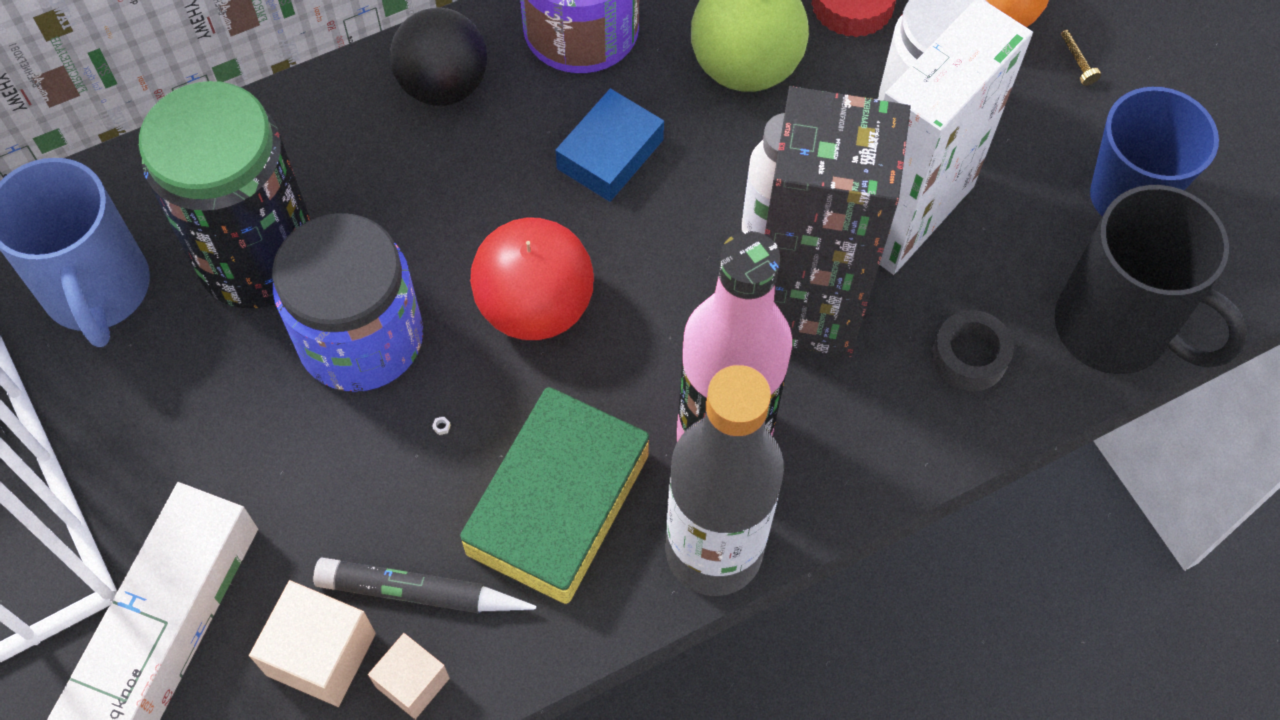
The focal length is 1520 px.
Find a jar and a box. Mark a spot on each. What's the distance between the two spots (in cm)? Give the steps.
Jar: pixel (347, 302), depth ~ 89.9 cm
Box: pixel (833, 210), depth ~ 83.8 cm
Offset in the image plane ~ 28.4 cm
Depth offset = 89.9 - 83.8 = 6.1 cm
Total distance = sqrt(offset in the image plane**2 + depth offset**2) = sqrt(28.4**2 + 6.1**2) = 29.0 cm
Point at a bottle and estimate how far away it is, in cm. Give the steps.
Position in the image: (724, 487)
Opposite edges: (671, 471), (779, 489)
Apparent size = sqrt((779 - 671)**2 + (489 - 471)**2) = 109 px
True size ~ 5.8 cm
Distance = focal length * true size / apparent size = 1520 * 5.8 / 109 = 80.9 cm
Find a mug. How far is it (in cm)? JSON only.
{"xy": [1156, 256], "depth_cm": 98.2}
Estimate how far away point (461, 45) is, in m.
1.026
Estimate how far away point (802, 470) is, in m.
0.958
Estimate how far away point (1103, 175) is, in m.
1.006
